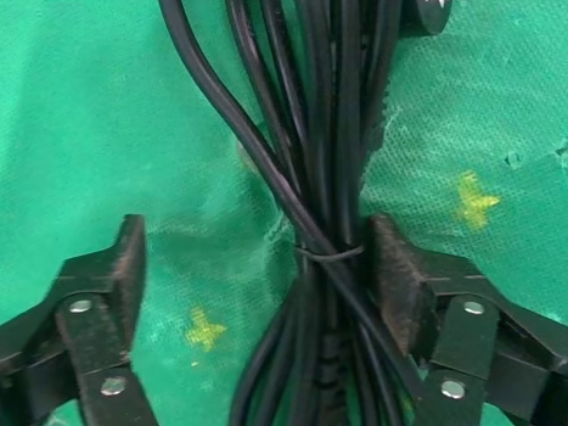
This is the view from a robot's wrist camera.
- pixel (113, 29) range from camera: 17cm
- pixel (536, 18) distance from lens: 16cm
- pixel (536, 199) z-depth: 16cm
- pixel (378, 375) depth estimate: 16cm
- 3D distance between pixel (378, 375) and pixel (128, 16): 14cm
